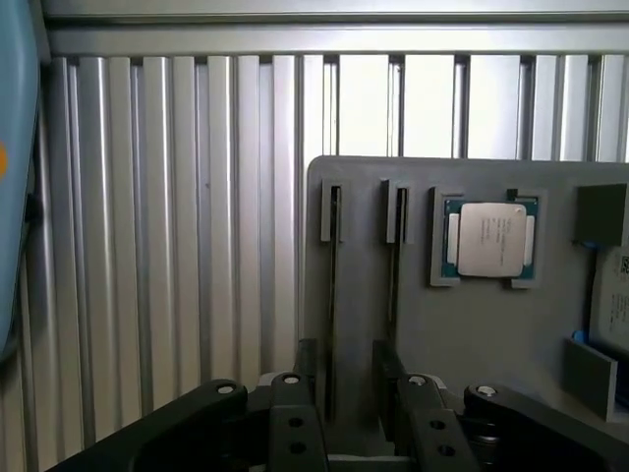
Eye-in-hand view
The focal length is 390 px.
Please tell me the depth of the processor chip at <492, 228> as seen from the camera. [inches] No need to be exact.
9

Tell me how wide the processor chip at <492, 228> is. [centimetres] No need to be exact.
4

